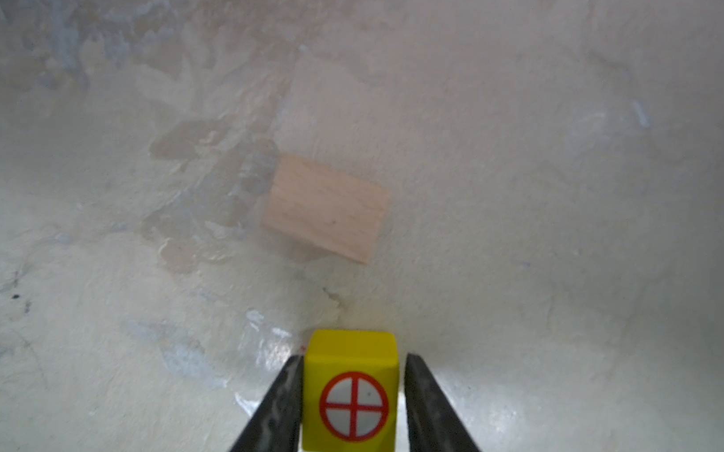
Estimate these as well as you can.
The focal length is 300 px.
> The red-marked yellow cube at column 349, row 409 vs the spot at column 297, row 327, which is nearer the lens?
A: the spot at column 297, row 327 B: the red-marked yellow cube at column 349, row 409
B
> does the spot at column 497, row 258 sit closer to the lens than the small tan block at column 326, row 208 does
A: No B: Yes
A
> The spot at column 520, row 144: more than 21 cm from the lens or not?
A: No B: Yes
A
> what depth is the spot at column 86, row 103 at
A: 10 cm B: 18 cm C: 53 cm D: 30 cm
A
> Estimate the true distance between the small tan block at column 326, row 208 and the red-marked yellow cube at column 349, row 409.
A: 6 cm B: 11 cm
A
